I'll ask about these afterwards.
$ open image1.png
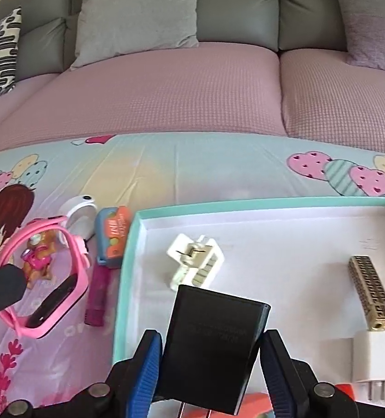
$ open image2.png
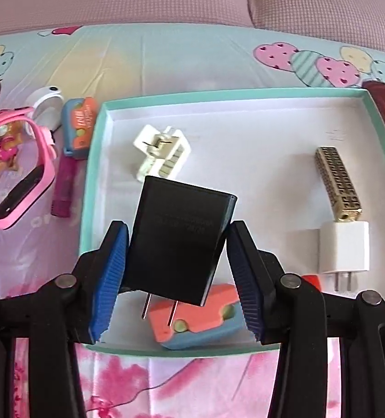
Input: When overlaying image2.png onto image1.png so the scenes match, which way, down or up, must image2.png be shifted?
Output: down
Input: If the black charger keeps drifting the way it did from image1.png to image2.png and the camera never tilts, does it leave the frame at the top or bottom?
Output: top
